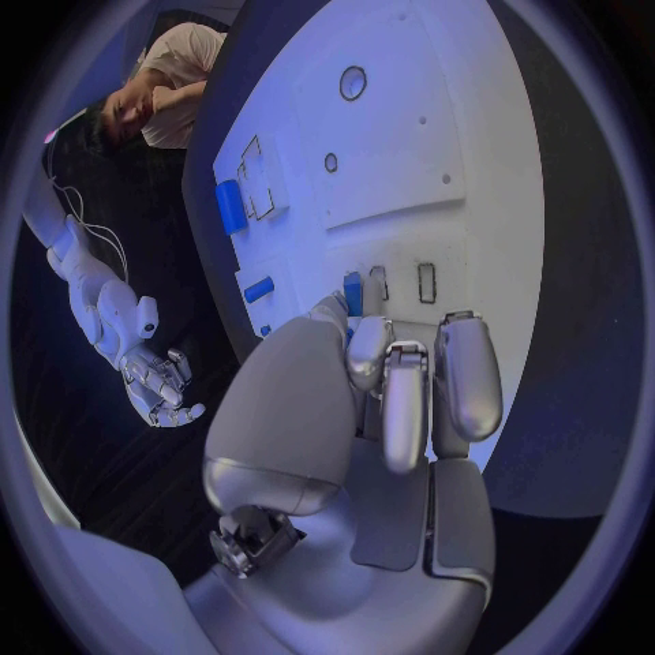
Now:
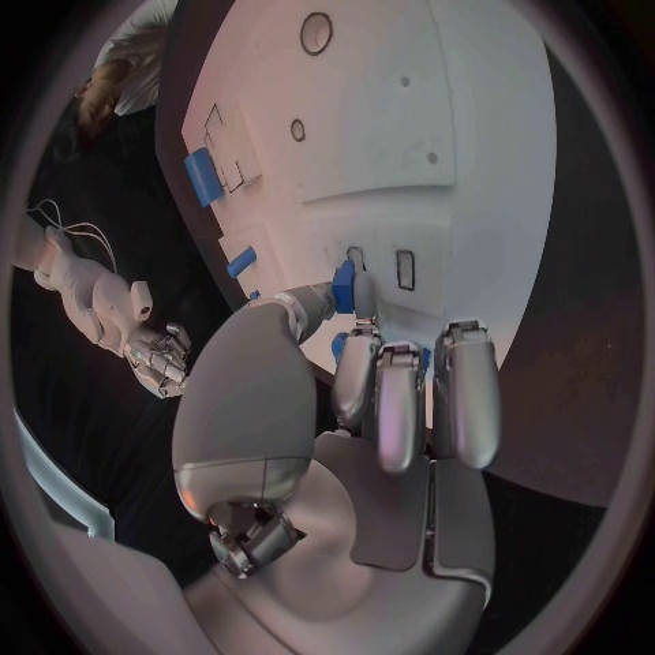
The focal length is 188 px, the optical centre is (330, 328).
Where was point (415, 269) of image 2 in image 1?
[436, 281]
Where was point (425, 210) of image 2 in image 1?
[441, 226]
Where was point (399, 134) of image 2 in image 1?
[418, 161]
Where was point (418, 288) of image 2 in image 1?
[438, 300]
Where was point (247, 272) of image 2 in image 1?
[261, 303]
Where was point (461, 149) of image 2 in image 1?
[467, 170]
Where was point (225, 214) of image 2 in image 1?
[245, 247]
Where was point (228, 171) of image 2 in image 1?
[259, 199]
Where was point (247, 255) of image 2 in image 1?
[265, 284]
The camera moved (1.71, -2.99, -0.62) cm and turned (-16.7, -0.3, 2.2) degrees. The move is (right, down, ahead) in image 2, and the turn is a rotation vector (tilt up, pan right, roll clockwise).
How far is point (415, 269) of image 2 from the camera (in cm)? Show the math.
In image 1: (436, 281)
Lens distortion: too large to triangulate
Depth ~ 10.5 cm
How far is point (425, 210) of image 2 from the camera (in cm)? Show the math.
In image 1: (441, 226)
Lens distortion: too large to triangulate
Depth ~ 8.6 cm
